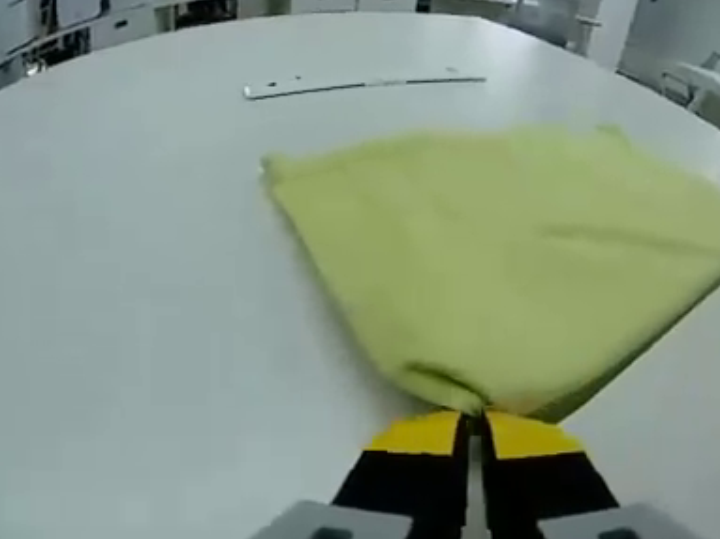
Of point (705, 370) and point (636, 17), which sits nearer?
point (705, 370)

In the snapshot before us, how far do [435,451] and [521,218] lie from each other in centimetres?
15.9

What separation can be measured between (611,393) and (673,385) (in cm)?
3.5

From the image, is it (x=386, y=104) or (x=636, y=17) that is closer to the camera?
(x=386, y=104)

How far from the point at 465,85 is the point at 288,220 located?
1.025 feet

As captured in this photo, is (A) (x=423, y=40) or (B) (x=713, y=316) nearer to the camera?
(B) (x=713, y=316)

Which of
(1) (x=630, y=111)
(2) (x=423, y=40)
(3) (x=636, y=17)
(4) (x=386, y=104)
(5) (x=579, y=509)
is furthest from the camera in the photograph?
(3) (x=636, y=17)

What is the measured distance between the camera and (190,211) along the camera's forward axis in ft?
0.726

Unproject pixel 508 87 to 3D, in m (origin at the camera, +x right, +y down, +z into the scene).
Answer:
(0.172, -0.224, 0.422)

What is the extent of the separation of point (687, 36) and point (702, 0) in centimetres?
55.1

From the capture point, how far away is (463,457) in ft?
0.301

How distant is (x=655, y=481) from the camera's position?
3.94 inches

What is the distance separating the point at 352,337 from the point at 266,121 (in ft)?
0.754

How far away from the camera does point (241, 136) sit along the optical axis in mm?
292

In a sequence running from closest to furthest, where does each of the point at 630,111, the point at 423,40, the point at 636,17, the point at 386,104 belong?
the point at 386,104 < the point at 630,111 < the point at 423,40 < the point at 636,17

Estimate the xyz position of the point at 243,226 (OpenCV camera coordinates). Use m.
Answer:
(-0.065, -0.022, 0.211)

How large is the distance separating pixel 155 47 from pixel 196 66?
254 mm

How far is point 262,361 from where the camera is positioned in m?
0.150

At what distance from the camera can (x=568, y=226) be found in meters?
0.203

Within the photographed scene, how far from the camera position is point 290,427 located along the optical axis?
131 millimetres

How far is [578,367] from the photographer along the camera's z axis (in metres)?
0.134

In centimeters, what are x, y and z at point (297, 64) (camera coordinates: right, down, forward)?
(-9.0, -24.8, 44.6)

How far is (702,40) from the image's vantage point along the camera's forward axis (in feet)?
8.927
